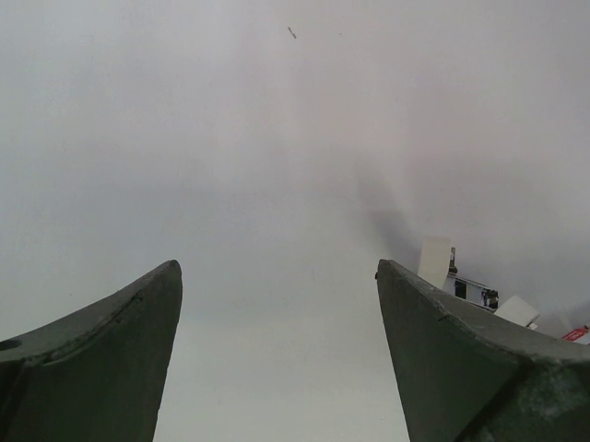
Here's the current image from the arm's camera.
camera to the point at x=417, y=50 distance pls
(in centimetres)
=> I'd say 37.1 cm.
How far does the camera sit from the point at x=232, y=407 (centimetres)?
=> Approximately 22.7 cm.
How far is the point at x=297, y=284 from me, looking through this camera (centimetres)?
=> Maybe 26.3 cm.
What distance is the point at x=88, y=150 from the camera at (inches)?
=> The camera is 10.2 in from the point at x=88, y=150.
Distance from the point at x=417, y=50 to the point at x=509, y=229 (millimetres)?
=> Around 182 mm, point to point.
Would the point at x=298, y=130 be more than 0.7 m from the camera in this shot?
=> no
